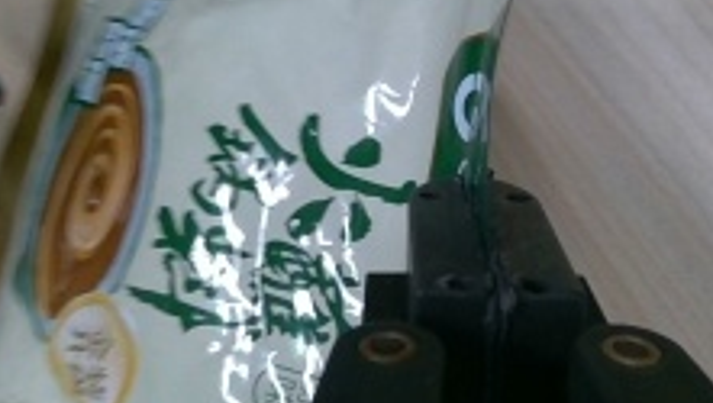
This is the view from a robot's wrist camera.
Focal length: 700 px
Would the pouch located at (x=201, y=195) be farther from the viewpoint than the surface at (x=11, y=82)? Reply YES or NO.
NO.
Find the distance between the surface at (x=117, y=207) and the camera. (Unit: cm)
16.7 cm.
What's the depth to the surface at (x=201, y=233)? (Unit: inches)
6.2 in.
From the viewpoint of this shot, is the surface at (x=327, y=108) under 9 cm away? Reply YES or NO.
NO.
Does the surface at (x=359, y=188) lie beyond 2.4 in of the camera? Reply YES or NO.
YES.
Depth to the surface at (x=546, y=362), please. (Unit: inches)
3.1 in.
